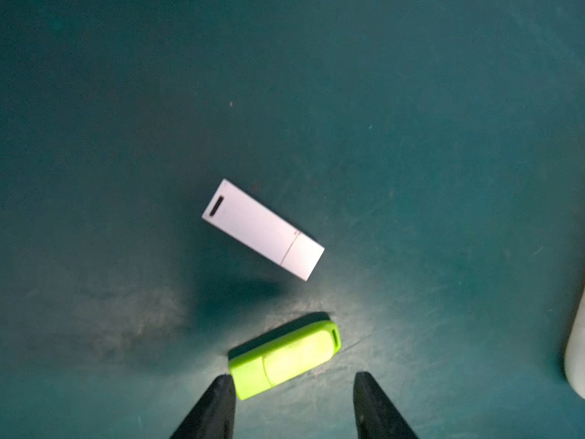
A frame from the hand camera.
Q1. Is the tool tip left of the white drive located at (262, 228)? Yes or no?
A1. No

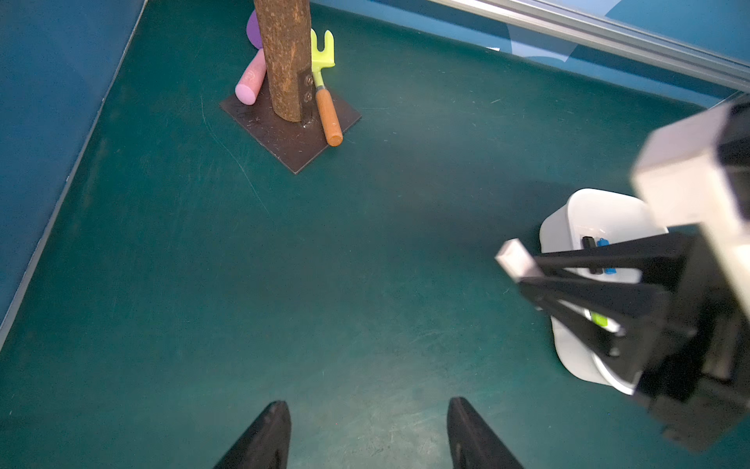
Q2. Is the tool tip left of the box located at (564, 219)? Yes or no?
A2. Yes

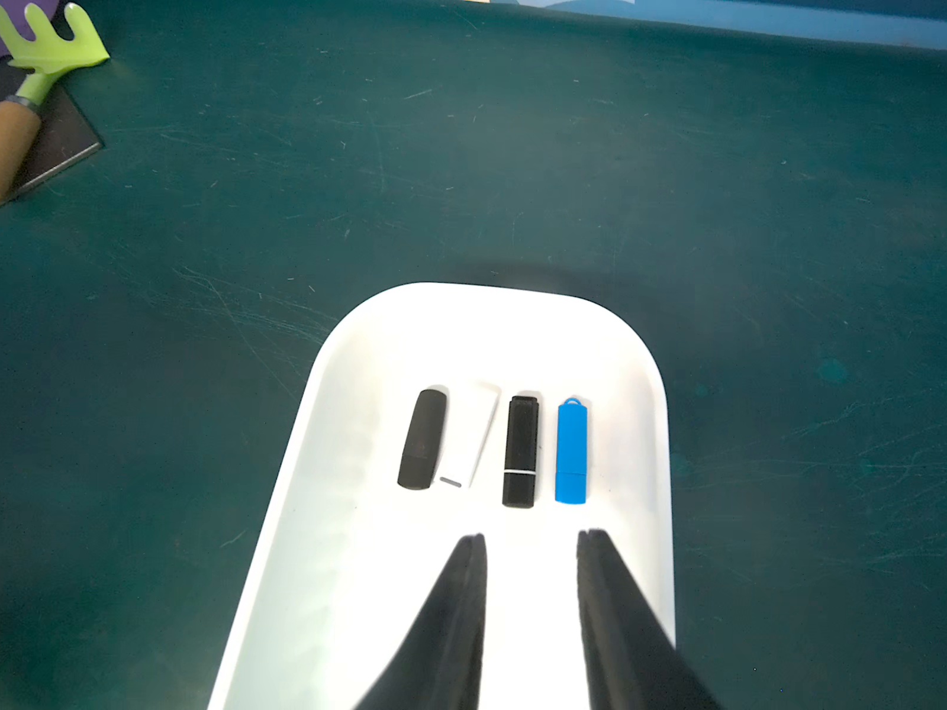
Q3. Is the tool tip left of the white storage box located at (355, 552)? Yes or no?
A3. No

